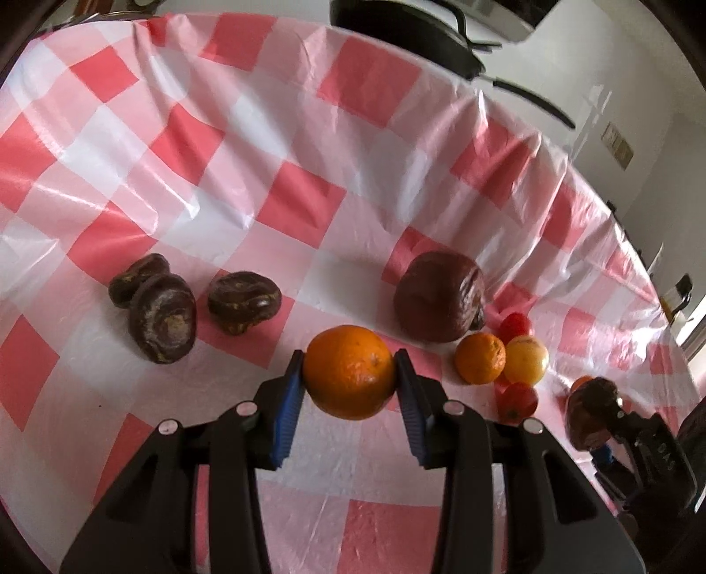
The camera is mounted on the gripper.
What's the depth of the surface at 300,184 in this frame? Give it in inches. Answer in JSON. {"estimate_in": 7.7}
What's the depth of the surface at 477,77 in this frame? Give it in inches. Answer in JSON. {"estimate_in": 12.9}
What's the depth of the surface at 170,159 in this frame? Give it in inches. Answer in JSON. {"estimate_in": 6.1}
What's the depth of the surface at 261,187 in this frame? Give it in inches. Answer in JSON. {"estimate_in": 7.6}
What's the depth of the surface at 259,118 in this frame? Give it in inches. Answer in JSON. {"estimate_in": 6.4}
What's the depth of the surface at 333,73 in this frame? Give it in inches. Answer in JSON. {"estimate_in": 5.5}
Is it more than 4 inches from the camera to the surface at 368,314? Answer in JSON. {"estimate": true}
